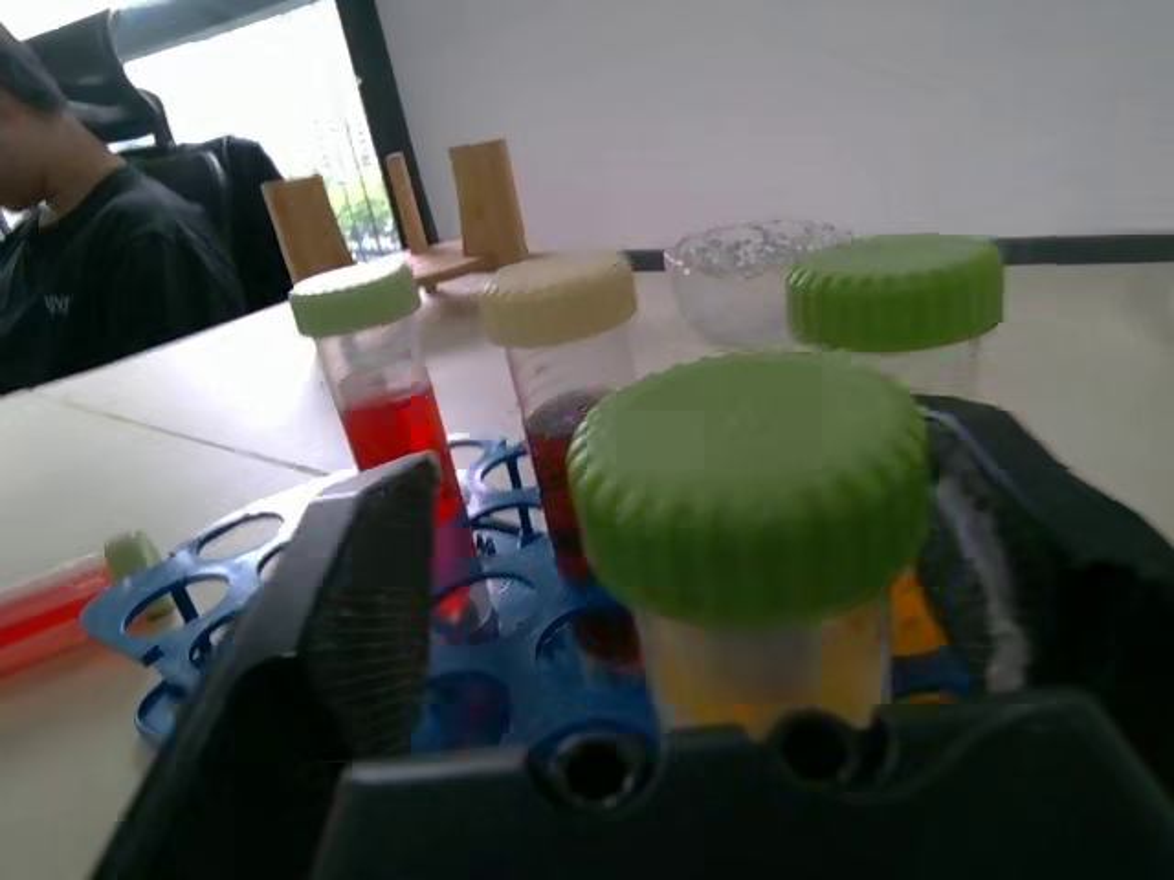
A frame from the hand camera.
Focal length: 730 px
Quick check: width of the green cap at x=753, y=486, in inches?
1.3 inches
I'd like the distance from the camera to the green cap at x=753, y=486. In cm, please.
6.3 centimetres
